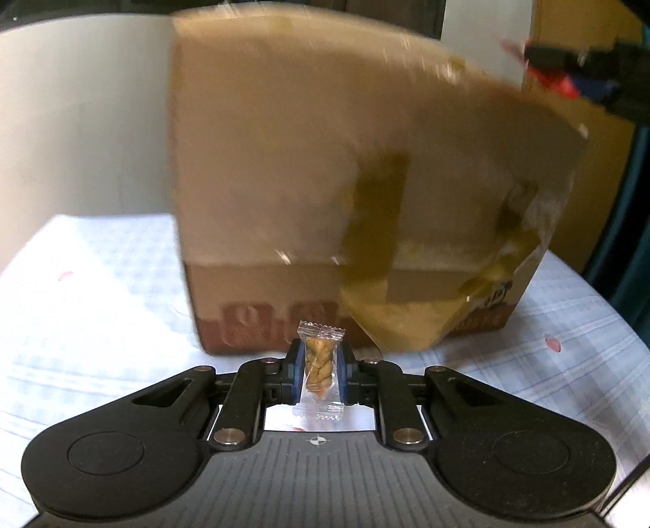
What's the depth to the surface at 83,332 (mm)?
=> 211 mm
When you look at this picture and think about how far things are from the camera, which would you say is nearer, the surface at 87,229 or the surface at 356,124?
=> the surface at 356,124
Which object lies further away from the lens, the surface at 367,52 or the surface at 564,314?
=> the surface at 564,314
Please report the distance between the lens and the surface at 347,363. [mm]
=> 113 mm
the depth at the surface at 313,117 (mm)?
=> 140 mm
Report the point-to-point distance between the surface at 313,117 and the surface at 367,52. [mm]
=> 46 mm
